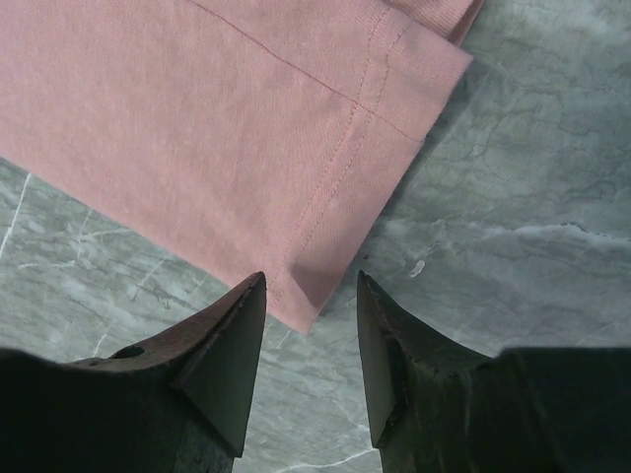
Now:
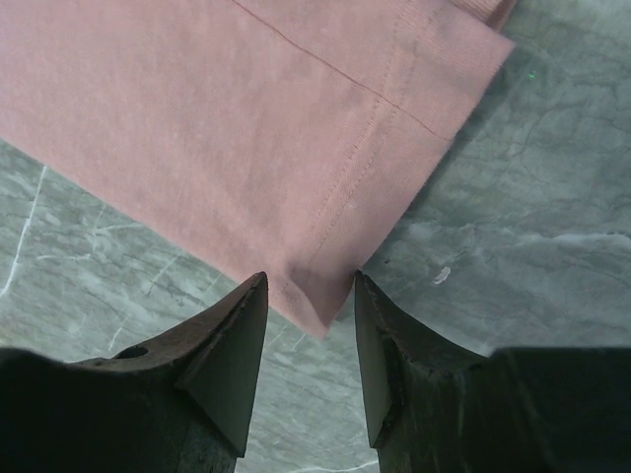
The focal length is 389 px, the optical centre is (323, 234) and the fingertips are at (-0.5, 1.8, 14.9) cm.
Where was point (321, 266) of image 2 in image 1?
[306, 263]
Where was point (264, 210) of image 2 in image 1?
[250, 211]
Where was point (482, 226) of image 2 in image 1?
[452, 221]
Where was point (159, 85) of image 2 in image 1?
[147, 94]
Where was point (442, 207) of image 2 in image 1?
[415, 204]
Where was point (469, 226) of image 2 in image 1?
[440, 221]
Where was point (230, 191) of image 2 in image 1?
[216, 194]
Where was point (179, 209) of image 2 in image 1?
[167, 213]
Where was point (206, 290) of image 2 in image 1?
[192, 292]
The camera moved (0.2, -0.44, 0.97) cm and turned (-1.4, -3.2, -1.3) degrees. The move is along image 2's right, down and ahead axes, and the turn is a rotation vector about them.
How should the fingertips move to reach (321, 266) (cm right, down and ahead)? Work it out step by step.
Same point in image 1: (306, 263)
Lens distortion: small
With the camera's turn undone = (306, 263) rotated by (1.4, 3.2, 1.3) degrees = (327, 253)
Disparity in y = 253 - 266 = -13 px
Pixels from centre = 253 - 234 = 19 px
Depth = (focal length * move down - pixels from centre * move ahead) / disparity = (389 * (-0.44) - 19 * 0.97) / (-13) = (-171.16 - 18.43) / (-13) = -189.59 / (-13) = 14.6 cm
Right of the camera = (x - centre x) * depth / focal length = (321 - 323) * 14.6 / 389 = -0.1 cm
Down from the camera = (y - centre y) * depth / focal length = (266 - 234) * 14.6 / 389 = 1.2 cm
Offset = (right, down, depth) - fingertips = (-0.1, 1.2, 14.6) - (-0.5, 1.8, 14.9) = (0.4, -0.6, -0.3) cm
Would the fingertips close on that exact spot? yes
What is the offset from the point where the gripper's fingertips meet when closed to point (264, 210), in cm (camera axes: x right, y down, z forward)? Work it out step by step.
Same point in image 1: (250, 211)
Lens distortion: small, but there's too little parallax to triangulate reliably
Depth ~ 15.3 cm
Right of the camera = (x - centre x) * depth / focal length = (264 - 323) * 15.3 / 389 = -2.3 cm
Down from the camera = (y - centre y) * depth / focal length = (210 - 234) * 15.3 / 389 = -0.9 cm
Offset = (right, down, depth) - fingertips = (-2.3, -0.9, 15.3) - (-0.5, 1.8, 14.9) = (-1.8, -2.7, 0.4) cm
Would the fingertips close on that exact spot? no
